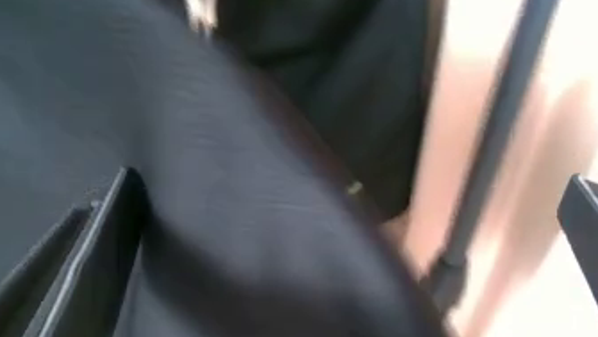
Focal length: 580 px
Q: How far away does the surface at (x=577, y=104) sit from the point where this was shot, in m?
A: 0.535 metres
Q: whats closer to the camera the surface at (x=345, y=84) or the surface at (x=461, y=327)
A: the surface at (x=345, y=84)
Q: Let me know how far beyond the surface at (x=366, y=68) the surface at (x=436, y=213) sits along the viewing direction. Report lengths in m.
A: 0.103 metres
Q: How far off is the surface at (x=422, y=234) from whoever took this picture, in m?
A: 0.784 metres
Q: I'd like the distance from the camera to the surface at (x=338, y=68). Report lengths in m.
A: 0.647 metres
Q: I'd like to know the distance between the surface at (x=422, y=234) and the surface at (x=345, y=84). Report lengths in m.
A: 0.253 metres
